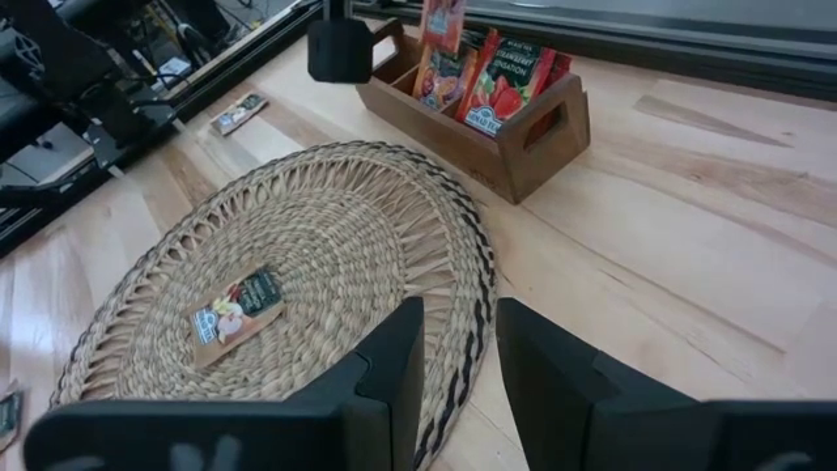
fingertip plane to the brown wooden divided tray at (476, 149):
8 inches
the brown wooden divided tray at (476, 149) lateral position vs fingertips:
1 inch to the right
